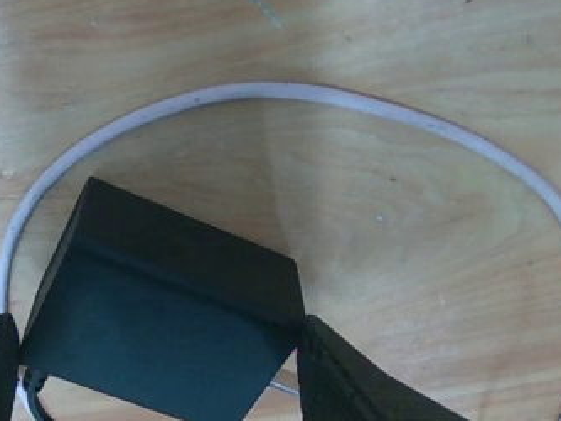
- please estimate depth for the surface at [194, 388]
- Approximately 147 mm
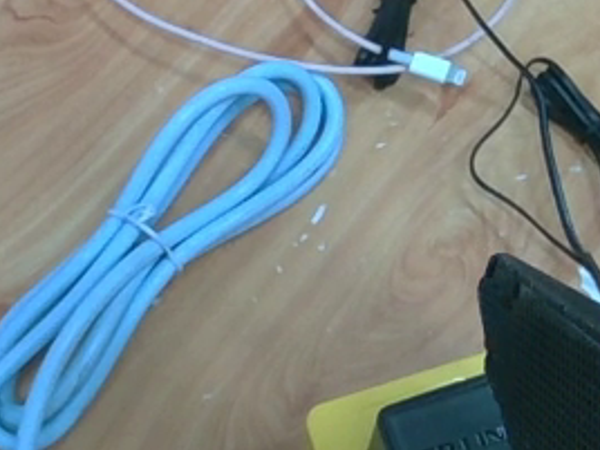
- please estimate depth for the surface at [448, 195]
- Approximately 379 mm
